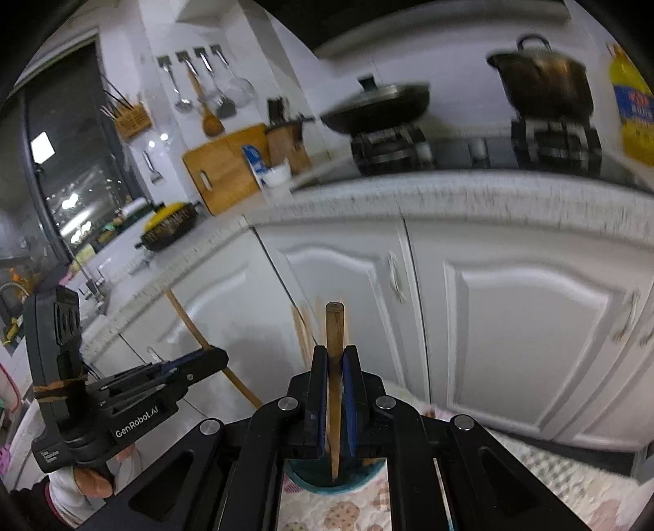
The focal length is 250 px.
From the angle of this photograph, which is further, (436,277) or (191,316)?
(191,316)

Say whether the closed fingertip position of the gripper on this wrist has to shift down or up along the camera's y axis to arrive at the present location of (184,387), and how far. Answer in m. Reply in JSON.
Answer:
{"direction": "down", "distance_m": 0.027}

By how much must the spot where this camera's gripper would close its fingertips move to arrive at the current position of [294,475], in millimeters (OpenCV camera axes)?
(-36, 146, 69)

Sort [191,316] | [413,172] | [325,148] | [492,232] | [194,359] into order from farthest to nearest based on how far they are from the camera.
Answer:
[325,148]
[191,316]
[413,172]
[492,232]
[194,359]

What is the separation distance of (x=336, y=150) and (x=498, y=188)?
89.3 cm

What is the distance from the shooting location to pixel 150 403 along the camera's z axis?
105 millimetres

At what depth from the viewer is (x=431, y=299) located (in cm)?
44.3

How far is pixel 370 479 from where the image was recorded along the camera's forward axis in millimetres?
177

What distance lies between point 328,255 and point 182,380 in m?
0.44

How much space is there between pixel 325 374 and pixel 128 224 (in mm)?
1164

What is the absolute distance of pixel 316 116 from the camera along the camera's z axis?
0.90 metres

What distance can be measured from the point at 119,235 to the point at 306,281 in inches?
34.24

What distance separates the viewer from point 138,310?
1.484 ft

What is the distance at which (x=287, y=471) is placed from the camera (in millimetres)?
203

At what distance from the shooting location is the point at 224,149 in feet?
2.60

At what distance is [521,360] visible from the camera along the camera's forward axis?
37.2 centimetres

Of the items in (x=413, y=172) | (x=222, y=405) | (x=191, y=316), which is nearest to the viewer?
(x=413, y=172)

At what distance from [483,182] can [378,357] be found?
22.45 inches

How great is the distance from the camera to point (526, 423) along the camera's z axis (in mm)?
459

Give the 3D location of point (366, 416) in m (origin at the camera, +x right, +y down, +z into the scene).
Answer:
(0.012, 0.041, 0.075)

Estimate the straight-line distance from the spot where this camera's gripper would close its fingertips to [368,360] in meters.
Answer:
0.68

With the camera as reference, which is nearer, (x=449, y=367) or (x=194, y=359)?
(x=194, y=359)

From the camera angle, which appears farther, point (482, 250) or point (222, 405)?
point (222, 405)

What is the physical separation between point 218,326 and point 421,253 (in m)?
0.54

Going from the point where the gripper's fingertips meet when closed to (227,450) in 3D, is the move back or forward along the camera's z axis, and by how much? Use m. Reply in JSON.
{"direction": "back", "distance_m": 0.068}

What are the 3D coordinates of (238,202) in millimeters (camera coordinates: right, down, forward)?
(-347, -333, 877)

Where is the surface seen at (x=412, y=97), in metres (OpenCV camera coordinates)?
(0.190, -0.443, 0.432)
